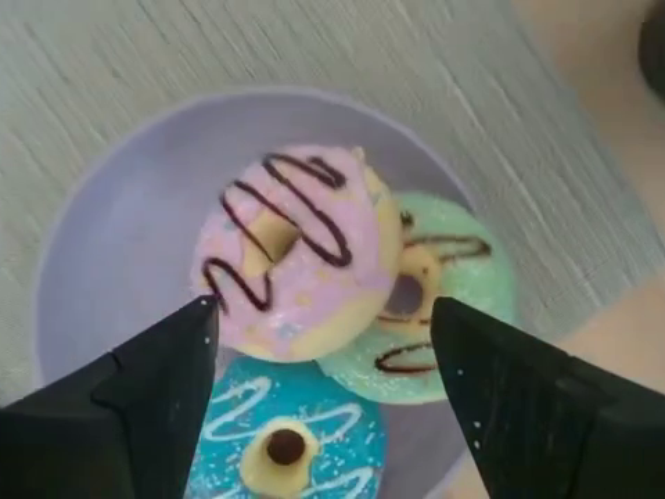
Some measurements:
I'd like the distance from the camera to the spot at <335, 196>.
15.4 centimeters
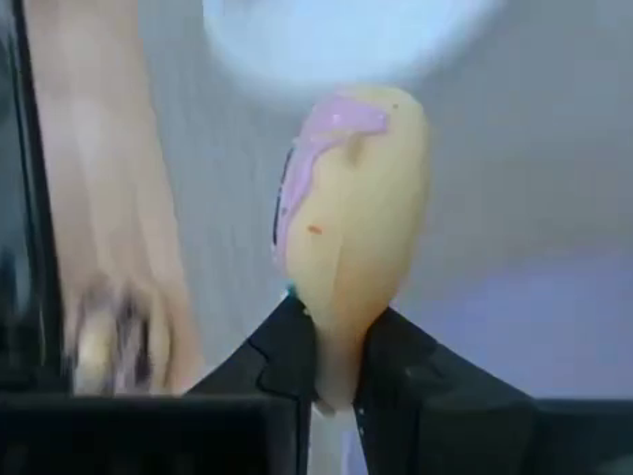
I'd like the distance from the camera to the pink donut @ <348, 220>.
8.3 centimeters
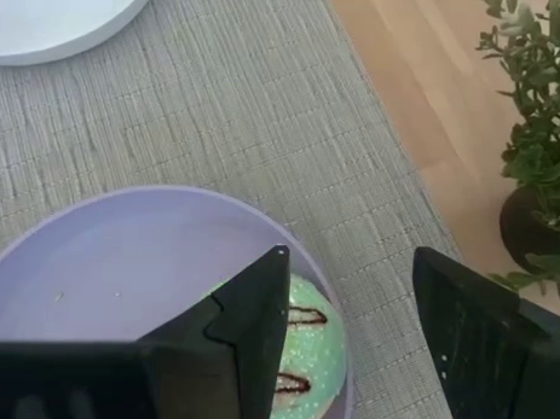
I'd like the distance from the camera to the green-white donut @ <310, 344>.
17.6 centimeters
